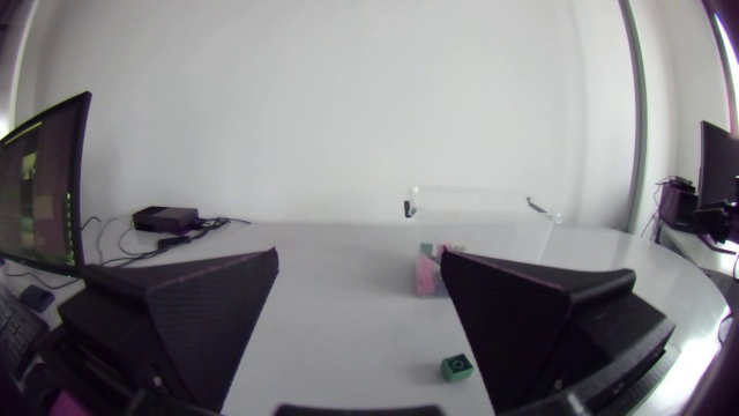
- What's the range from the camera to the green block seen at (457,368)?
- about 25.3 centimeters
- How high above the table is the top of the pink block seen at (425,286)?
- about 8.1 centimeters
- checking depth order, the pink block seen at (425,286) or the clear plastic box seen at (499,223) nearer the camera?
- the clear plastic box
